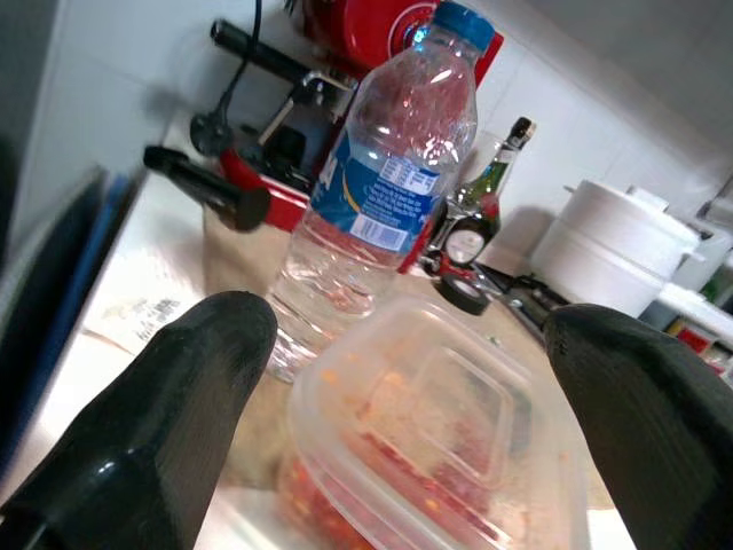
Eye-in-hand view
From the camera, how far is the bottle located at column 389, row 171? [centimetres] Digits only.
=> 21.9
I'd like to know which is nearer the camera: the spot at pixel column 645, row 173 or the spot at pixel column 310, row 260.
=> spot at pixel column 310, row 260
Compare the spot at pixel column 368, row 283 with the spot at pixel column 490, row 290: which one is closer to the camera?
=> spot at pixel column 368, row 283
Compared with the spot at pixel column 226, row 191, is the spot at pixel column 638, row 134 farther from the camera?
=> Yes.
So how far away from us is the spot at pixel column 530, row 49 in this picture? [centimetres] Digits only.
=> 73.2
